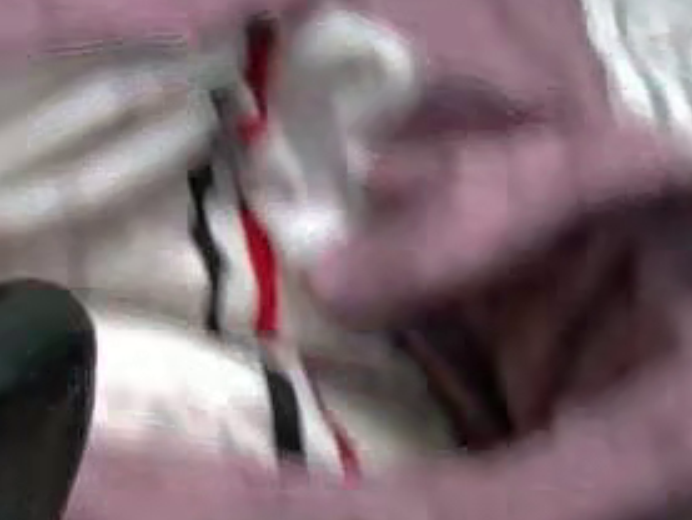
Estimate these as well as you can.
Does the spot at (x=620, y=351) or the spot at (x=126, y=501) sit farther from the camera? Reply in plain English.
The more distant is the spot at (x=620, y=351).
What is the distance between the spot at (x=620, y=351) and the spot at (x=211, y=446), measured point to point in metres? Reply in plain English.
I get 0.089 metres.
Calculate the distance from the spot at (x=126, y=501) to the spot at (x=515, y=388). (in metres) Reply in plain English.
Roughly 0.106 metres in a straight line.
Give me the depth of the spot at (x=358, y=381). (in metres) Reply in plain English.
It's 0.247 metres away.
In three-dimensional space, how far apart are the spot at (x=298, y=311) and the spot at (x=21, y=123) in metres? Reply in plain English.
Roughly 0.079 metres in a straight line.
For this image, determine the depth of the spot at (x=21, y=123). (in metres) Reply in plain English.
The spot at (x=21, y=123) sits about 0.218 metres away.
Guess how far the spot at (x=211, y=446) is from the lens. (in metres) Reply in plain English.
0.218 metres from the camera.
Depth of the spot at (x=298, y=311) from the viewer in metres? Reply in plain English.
The depth is 0.251 metres.
